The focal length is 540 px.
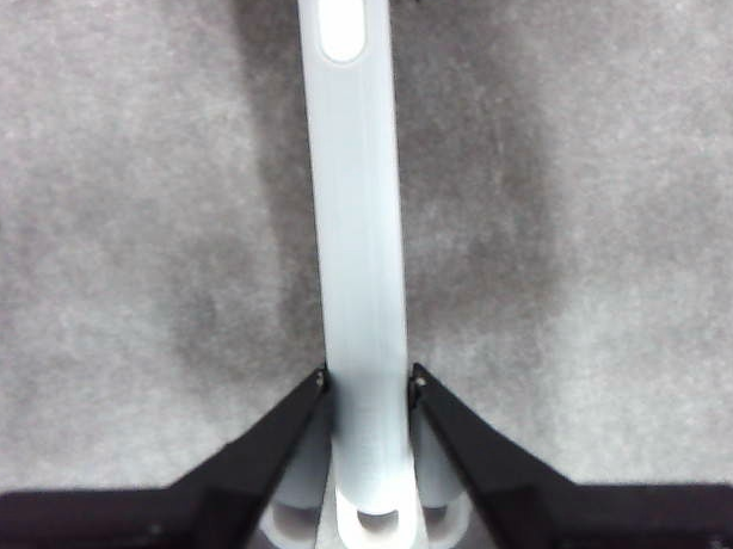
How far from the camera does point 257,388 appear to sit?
135 mm

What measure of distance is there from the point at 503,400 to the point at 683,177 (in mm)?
71

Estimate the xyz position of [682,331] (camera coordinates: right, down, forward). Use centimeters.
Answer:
(7.9, 1.4, 13.7)

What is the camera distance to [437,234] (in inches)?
5.27

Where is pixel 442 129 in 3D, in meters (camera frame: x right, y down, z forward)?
(0.019, -0.036, 0.132)

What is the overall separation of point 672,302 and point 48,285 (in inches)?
6.06

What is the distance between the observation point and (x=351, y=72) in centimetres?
10.9

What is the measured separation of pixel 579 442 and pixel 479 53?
100 mm

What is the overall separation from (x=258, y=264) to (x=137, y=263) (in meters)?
0.029

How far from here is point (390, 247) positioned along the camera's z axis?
11.4 cm

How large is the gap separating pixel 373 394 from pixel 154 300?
0.059 meters

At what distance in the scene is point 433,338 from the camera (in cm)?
13.5

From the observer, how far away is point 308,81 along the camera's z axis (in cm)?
11.1

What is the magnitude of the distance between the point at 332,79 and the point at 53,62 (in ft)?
0.234

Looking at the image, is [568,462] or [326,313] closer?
[326,313]

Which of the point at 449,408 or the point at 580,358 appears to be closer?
the point at 449,408

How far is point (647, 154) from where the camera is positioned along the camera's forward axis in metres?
0.134

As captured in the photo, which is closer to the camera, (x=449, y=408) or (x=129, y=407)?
(x=449, y=408)

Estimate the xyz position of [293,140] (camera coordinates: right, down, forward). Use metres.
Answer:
(-0.018, -0.033, 0.132)

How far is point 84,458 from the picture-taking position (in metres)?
0.135

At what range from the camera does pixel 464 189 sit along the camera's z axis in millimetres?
133
